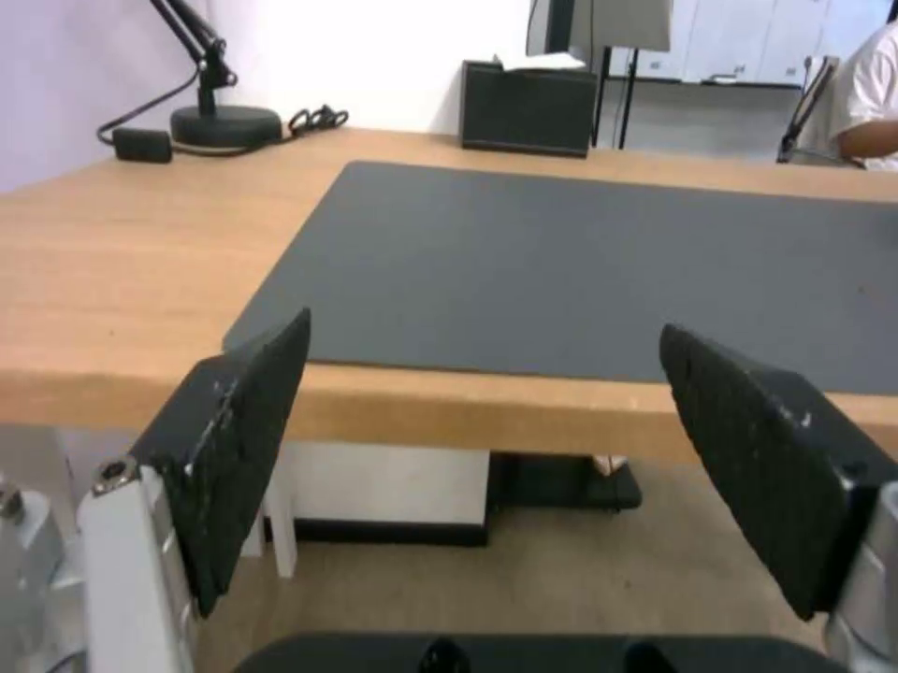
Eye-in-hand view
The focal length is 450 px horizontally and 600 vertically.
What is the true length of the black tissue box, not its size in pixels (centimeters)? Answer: 20.5 cm
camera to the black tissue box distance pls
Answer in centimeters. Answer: 68.5 cm
